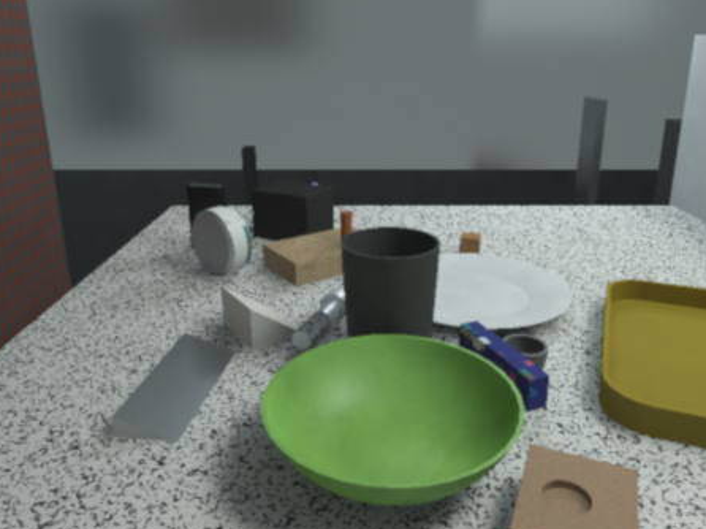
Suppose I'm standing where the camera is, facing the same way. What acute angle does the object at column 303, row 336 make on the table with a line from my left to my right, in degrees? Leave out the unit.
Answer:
69
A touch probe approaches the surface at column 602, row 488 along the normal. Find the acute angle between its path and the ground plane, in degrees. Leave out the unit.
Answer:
90
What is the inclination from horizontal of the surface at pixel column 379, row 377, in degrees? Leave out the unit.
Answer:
45
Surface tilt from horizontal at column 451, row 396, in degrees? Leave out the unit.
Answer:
42
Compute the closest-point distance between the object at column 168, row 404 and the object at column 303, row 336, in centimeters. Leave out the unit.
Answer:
5.6
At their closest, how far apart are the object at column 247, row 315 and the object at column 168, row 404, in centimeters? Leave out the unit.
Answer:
1.4
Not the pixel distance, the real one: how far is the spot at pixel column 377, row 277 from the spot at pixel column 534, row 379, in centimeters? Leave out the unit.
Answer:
14.8
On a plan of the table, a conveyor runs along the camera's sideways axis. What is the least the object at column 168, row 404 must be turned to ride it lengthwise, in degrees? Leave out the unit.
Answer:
82
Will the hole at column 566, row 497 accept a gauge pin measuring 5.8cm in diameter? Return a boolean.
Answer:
false
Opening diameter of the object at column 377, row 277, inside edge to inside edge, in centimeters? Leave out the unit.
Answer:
8.4
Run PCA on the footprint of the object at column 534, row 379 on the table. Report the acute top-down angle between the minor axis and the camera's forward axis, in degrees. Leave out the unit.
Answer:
69
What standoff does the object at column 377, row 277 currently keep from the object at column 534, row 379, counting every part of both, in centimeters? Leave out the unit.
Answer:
2.5
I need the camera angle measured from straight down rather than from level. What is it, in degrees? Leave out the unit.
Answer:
69
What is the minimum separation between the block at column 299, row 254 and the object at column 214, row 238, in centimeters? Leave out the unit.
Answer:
2.6
